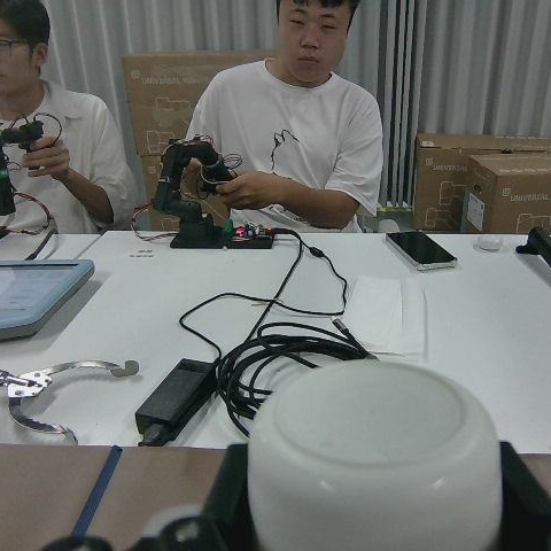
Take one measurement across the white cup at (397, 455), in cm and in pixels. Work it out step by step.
Real size ~ 5.5 cm
Edge pixels: (249, 455), (498, 455)
Size in the image = 498 - 249 = 249 px
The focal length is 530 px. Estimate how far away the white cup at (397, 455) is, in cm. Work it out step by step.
Distance = focal length * real size / size in the image = 530 * 5.5 / 249 = 11.7 cm
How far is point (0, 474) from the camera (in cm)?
43.4
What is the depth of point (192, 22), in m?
2.884
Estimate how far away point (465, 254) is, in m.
1.007
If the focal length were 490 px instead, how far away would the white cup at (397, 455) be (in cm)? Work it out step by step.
Distance = focal length * real size / size in the image = 490 * 5.5 / 249 = 10.8 cm
